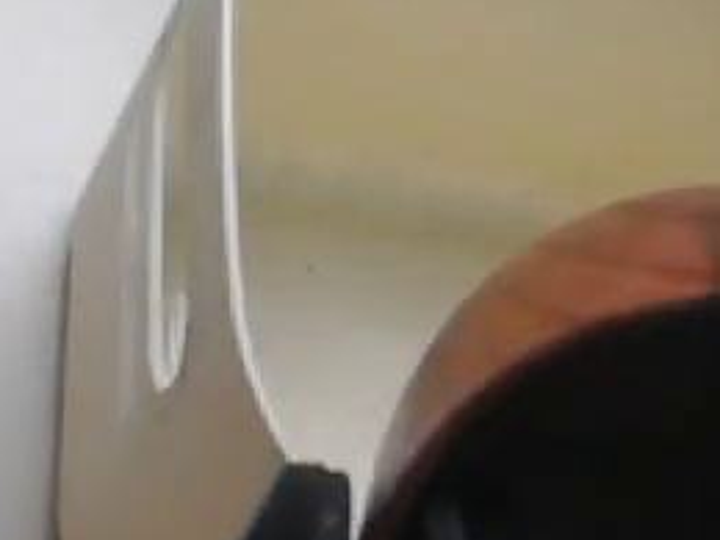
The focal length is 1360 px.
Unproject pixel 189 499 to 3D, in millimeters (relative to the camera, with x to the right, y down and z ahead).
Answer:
(-29, 39, 236)

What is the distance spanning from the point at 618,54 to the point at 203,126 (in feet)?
0.52

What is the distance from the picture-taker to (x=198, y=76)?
0.819ft

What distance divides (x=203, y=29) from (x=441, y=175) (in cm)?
16.3

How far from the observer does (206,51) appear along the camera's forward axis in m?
0.25

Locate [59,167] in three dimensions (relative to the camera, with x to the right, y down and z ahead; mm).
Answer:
(-81, -28, 371)

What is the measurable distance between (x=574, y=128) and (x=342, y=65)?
0.259 ft

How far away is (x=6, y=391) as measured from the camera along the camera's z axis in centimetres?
33.8

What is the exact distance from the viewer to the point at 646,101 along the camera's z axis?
383mm

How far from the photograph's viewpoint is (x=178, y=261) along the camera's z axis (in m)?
0.28

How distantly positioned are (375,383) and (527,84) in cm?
9.3

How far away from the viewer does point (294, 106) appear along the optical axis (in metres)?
0.37

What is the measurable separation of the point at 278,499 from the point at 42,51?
0.30m

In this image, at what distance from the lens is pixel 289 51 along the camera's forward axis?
34.3 centimetres

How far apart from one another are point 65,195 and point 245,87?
0.06 metres

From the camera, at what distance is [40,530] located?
1.073 ft

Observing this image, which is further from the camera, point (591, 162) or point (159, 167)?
point (591, 162)

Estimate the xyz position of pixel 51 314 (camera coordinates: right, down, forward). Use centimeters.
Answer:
(-7.9, 1.1, 35.2)

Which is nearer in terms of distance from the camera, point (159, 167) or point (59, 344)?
point (159, 167)

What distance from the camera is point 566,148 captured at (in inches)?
15.79
